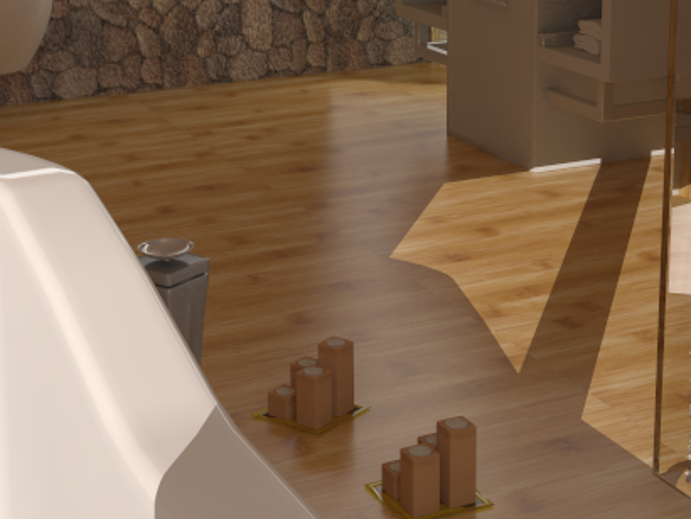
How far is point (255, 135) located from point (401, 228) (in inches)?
39.3

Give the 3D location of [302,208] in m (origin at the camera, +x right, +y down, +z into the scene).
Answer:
(-0.10, -0.13, 3.65)

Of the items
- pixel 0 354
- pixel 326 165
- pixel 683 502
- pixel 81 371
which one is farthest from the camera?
pixel 326 165

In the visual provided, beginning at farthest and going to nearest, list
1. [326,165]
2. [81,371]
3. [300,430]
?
[326,165] > [300,430] > [81,371]

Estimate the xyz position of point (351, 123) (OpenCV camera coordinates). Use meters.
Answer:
(0.02, -0.41, 4.49)

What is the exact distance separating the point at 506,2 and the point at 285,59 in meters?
1.35

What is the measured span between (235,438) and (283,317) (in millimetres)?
1894

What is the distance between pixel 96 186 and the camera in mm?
3866

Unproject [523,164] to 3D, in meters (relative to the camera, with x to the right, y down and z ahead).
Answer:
(0.47, -0.25, 3.98)

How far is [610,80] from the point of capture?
11.7 feet

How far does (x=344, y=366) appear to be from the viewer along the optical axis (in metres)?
2.49

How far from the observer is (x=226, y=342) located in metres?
2.83

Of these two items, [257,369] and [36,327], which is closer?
[36,327]

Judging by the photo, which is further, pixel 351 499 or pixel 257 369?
pixel 257 369

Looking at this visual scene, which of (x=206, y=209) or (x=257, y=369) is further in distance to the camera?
(x=206, y=209)

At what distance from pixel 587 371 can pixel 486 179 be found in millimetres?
1270

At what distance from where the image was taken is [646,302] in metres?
3.00

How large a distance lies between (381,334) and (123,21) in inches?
91.2

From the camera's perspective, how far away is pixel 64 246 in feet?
4.10

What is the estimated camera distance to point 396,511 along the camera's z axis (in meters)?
2.20

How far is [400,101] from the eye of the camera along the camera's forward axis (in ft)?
15.6

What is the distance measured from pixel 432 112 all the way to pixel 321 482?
2480 millimetres

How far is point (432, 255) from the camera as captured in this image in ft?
10.8
